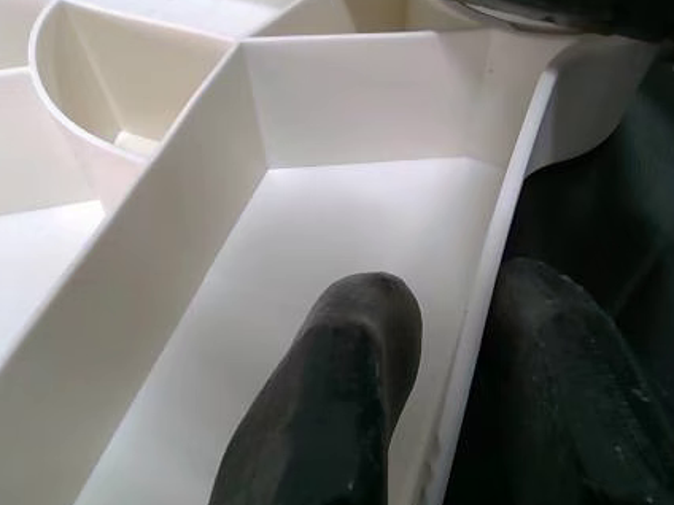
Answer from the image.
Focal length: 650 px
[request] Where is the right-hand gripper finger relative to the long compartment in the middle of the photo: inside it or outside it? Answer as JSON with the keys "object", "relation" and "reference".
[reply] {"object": "right-hand gripper finger", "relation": "outside", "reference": "long compartment"}
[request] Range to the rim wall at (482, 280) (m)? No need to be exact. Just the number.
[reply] 0.08
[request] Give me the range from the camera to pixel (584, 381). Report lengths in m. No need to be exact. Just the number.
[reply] 0.06
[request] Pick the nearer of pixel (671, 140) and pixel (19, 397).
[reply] pixel (19, 397)
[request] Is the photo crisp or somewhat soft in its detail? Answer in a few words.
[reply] Somewhat soft in detail
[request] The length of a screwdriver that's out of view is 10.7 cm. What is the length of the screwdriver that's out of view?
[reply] The screwdriver is 10.7 cm long.
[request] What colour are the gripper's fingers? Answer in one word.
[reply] Black
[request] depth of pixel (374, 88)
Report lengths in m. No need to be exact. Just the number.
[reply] 0.14
